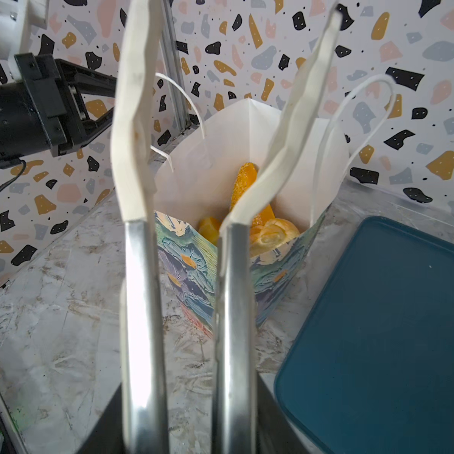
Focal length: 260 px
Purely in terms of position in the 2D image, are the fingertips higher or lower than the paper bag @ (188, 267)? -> Lower.
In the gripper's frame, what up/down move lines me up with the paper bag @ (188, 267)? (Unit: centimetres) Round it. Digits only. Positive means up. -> -7
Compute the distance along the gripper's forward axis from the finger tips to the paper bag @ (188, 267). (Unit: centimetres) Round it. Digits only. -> 16
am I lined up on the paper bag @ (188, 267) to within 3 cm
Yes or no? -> No.
